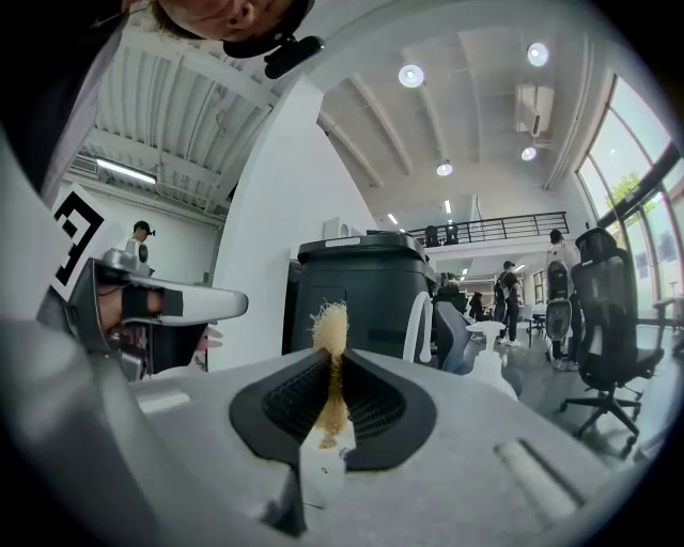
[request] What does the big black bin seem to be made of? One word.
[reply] Plastic
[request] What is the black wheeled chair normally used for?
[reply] sitting at a desk
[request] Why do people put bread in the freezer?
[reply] to keep it from going stale or moldy
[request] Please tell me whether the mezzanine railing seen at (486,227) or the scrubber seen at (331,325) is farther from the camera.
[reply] The mezzanine railing.
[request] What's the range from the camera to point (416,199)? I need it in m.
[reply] Roughly 4.9 m.
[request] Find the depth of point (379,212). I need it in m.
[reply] Roughly 5.7 m.
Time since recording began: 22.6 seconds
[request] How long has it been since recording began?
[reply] It has been 22.6 seconds since recording began.
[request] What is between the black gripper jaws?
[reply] a tan bristly brush
